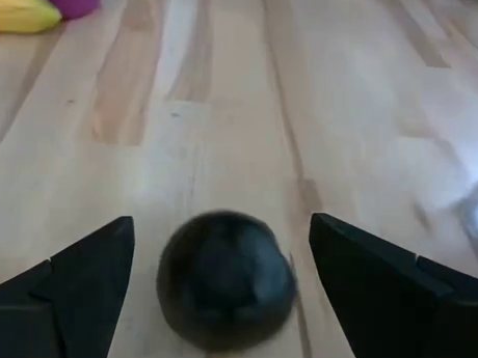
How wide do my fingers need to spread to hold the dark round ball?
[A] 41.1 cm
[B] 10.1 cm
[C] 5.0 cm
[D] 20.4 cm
C
